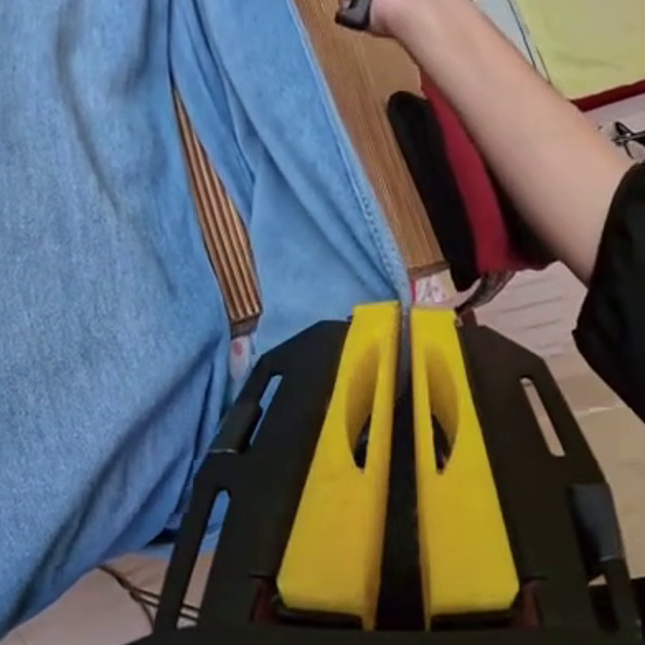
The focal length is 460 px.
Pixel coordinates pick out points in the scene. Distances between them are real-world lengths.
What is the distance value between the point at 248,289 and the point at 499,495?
0.267m

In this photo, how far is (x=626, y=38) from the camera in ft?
5.777

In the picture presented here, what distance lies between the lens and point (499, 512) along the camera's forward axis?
6.9 cm

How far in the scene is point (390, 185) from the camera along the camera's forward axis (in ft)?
1.945

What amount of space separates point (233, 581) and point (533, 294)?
297.8 centimetres

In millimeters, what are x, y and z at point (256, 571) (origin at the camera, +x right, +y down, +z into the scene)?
(-11, 38, 67)

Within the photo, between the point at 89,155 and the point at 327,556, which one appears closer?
the point at 327,556

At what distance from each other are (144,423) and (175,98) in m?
0.220

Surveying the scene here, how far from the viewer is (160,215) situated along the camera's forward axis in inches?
11.20

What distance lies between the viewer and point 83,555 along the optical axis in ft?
0.793

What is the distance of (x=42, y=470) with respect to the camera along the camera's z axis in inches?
7.97

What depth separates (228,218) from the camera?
32.2cm

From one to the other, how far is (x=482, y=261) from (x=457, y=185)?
0.438 ft

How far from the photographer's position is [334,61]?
20.89 inches

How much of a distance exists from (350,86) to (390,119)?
0.117 metres

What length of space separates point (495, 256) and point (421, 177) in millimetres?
182

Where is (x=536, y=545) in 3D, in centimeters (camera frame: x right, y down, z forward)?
(3.2, 3.6, 6.3)

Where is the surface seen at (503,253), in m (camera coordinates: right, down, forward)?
(0.299, -0.117, 0.728)

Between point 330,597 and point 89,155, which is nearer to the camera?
point 330,597

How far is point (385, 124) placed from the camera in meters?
0.635

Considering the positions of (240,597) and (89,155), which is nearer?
(240,597)
